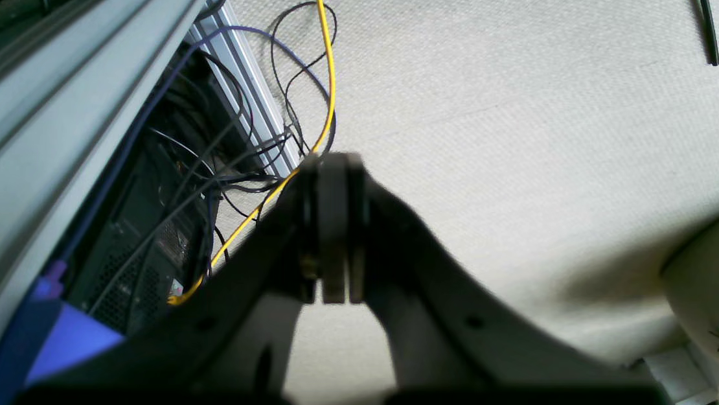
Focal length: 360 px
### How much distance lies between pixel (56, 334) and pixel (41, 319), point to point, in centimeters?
0.9 centimeters

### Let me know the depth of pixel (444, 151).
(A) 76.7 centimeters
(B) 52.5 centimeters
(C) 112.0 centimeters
(A)

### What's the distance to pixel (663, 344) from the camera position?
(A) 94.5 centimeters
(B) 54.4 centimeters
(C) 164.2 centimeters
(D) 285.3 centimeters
(C)

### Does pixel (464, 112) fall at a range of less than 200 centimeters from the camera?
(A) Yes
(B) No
(A)

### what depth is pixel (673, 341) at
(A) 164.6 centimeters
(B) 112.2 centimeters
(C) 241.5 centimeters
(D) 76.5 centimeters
(A)

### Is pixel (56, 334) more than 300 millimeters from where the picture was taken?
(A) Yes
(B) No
(B)

